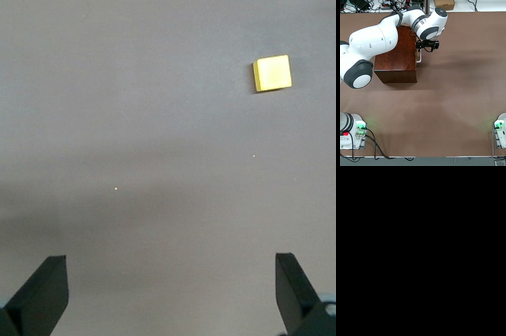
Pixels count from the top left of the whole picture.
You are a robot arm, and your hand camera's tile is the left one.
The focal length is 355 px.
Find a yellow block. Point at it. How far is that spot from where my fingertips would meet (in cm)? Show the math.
Where the fingertips would meet: at (171, 260), depth ~ 16.4 cm
Yellow block: at (273, 73), depth ~ 55.2 cm
Ahead = object depth - fingertip depth = 55.2 - 16.4 = 38.8 cm
Right of the fingertips ~ 13.3 cm
Down from the fingertips ~ -15.1 cm
Distance = sqrt(ahead**2 + right**2 + down**2) = sqrt(38.8**2 + 13.3**2 + (-15.1)**2) = 43.7 cm
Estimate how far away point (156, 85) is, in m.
0.598
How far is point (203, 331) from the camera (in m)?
0.635
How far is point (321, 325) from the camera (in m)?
0.098
